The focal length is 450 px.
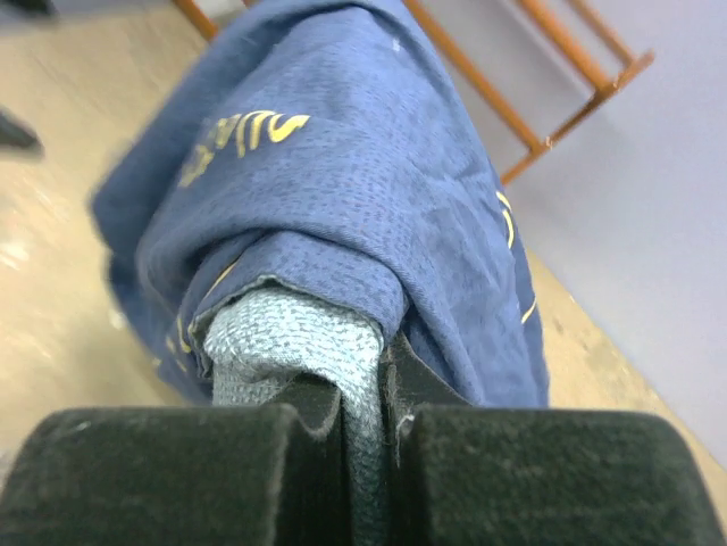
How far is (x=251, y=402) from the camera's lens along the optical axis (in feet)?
0.331

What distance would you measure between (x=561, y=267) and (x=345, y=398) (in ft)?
2.275

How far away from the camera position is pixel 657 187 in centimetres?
55.6

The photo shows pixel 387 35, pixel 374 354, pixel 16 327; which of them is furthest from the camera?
pixel 16 327

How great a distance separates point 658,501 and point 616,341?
2.583ft

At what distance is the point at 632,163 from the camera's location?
1.831 feet

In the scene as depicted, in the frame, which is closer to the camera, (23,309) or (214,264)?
(214,264)

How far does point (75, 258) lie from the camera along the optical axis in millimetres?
425

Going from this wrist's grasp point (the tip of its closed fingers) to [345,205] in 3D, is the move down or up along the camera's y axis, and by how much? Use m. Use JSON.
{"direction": "up", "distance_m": 0.036}

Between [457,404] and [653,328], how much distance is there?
714mm

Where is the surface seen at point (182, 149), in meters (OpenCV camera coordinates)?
(-0.103, -0.070, 0.241)

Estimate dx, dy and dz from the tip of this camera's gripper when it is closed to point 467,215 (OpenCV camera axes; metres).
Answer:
(0.038, -0.040, 0.019)

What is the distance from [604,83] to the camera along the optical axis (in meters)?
0.396

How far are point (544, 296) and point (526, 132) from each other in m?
0.264

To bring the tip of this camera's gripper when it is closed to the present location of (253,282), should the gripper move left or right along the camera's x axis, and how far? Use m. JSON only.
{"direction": "left", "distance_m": 0.026}

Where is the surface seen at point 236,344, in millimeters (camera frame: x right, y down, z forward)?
(-30, 14, 98)

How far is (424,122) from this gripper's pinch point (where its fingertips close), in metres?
0.088

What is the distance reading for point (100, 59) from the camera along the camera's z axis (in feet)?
1.713

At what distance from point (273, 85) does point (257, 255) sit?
0.309 feet

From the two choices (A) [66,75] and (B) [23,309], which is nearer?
(B) [23,309]

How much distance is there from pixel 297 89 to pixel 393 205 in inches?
2.77

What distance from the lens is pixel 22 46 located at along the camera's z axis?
0.488m

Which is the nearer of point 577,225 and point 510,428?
point 510,428

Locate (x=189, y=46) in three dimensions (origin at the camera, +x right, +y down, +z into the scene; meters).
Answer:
(-0.242, -0.309, 0.586)

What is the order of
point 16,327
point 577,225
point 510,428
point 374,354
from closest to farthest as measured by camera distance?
point 510,428 → point 374,354 → point 16,327 → point 577,225

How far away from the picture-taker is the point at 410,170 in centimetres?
15.4

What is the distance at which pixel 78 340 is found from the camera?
15.71 inches
